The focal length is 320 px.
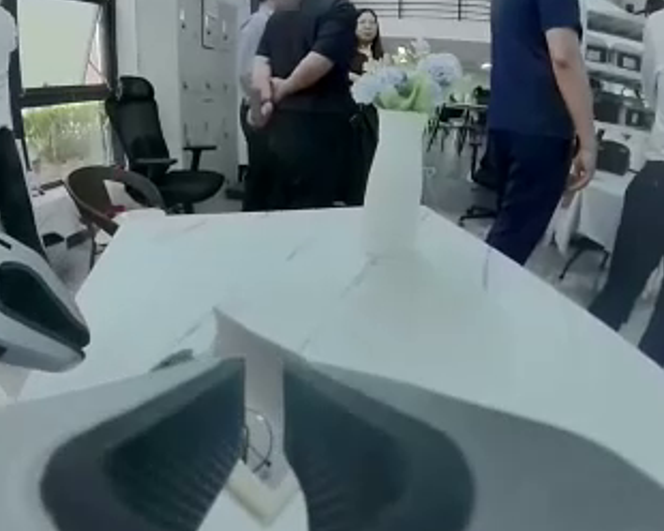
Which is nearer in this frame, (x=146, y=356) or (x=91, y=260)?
(x=146, y=356)

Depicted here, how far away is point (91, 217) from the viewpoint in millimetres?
1102

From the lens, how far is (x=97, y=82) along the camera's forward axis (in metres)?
2.017

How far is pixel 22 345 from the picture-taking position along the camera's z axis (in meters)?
0.159

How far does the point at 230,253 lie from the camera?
0.522 m

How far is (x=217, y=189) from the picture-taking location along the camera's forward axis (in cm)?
201.3

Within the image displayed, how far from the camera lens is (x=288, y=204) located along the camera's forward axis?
1.434 m

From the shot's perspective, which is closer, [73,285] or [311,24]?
[311,24]

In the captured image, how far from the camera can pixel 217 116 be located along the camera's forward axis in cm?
258.3

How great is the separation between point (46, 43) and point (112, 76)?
0.661 meters

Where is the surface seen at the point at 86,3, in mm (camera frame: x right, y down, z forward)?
(-1929, -2098, 1591)

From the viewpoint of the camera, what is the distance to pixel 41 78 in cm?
153.2

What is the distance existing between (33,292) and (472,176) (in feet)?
10.115

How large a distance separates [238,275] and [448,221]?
0.477 meters

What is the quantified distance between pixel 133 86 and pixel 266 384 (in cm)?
220.4

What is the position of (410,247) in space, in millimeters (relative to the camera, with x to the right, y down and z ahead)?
(134, -29, 559)

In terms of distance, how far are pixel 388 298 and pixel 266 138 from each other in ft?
3.616

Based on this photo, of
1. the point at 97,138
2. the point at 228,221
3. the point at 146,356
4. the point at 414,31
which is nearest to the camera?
the point at 146,356

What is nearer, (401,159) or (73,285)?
(401,159)

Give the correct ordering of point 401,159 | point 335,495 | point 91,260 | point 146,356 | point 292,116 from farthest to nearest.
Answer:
point 91,260 > point 292,116 > point 401,159 > point 146,356 > point 335,495

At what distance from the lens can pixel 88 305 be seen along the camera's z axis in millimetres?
355

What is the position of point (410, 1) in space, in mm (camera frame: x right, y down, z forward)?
(1972, -5588, 5658)

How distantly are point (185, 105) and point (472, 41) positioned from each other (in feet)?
21.708
